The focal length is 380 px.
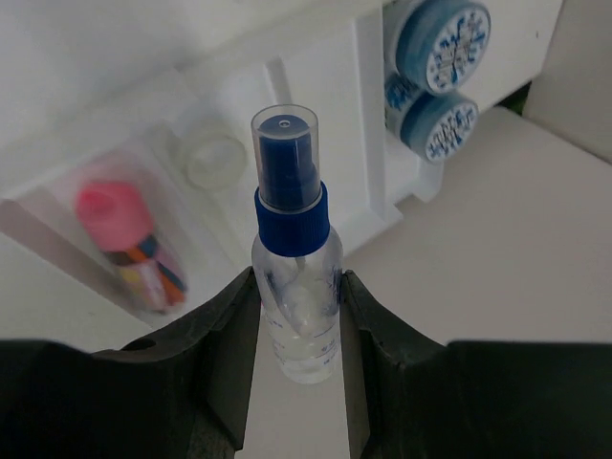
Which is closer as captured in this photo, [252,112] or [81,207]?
[81,207]

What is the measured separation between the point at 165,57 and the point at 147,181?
0.092 metres

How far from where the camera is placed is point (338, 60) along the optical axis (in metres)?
0.302

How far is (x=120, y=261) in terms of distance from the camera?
27.0 cm

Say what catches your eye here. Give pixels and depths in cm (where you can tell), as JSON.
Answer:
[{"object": "translucent ring", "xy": [215, 158]}, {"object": "small clear bottle", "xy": [293, 287]}, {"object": "pink tube", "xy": [129, 234], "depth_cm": 25.5}, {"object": "white compartment tray", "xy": [330, 91], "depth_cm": 31.9}]

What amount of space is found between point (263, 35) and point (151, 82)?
3.17 inches

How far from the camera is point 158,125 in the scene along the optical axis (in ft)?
0.844

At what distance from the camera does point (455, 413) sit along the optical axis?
1.45 inches

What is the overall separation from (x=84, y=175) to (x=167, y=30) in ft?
0.366

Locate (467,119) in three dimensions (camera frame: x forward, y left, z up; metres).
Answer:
(0.331, -0.135, 0.096)

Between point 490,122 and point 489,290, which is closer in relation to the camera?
point 489,290

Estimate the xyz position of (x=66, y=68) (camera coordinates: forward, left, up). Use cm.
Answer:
(21.0, 14.0, 9.0)

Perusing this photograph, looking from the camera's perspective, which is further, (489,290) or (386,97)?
(489,290)

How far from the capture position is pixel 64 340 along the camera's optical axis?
349 mm

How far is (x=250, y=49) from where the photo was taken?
0.822 ft

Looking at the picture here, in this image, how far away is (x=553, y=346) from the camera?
0.034 m

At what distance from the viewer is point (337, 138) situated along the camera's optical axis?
36.2 centimetres

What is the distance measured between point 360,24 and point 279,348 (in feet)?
0.793
